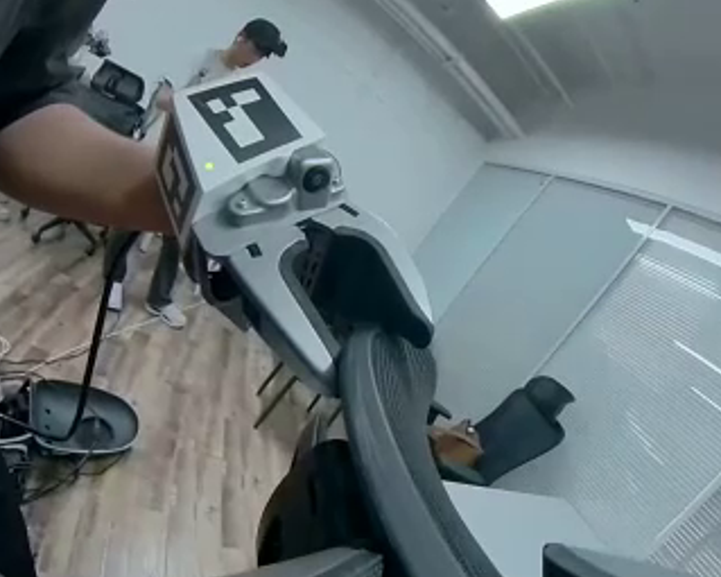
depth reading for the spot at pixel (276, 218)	0.22 m
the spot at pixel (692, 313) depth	1.13 m
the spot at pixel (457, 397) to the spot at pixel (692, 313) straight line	1.52 m
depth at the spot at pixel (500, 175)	3.12 m
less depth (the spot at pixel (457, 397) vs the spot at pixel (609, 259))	the spot at pixel (609, 259)
